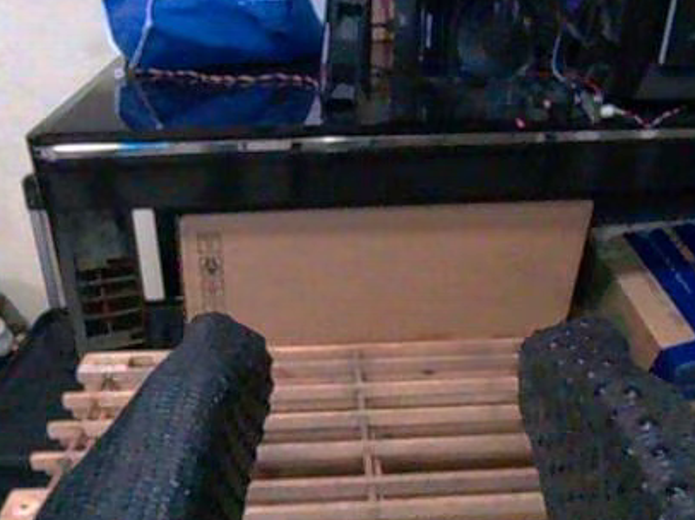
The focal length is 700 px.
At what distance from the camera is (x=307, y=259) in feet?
2.305

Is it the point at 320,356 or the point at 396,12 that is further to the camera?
the point at 396,12

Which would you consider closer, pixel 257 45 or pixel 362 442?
pixel 362 442

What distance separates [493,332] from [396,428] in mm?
218

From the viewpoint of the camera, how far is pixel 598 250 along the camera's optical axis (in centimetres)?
84.3

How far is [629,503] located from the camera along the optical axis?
6.8 cm

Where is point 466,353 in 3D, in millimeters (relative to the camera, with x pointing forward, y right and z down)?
(688, 118, 93)

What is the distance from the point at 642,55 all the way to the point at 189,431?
701 mm

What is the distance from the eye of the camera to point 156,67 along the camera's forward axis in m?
0.902

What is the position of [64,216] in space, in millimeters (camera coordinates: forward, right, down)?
(644, -264, -41)

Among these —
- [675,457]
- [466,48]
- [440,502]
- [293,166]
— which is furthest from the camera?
[466,48]

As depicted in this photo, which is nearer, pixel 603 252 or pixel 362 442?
pixel 362 442

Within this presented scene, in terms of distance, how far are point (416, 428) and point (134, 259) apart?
32.9 cm

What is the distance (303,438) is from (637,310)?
409mm

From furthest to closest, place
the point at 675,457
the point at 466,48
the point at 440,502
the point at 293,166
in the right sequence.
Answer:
the point at 466,48 > the point at 293,166 > the point at 440,502 > the point at 675,457

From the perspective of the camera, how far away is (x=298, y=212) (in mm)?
682

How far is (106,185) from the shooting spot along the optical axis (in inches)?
25.03

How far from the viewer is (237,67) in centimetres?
91.9

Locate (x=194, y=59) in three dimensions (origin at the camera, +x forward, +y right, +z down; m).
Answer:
(0.906, -0.200, -0.261)

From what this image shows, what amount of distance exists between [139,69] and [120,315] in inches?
13.96

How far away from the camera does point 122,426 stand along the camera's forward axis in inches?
2.98

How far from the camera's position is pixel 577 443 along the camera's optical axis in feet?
0.267

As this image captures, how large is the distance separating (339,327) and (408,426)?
167 mm
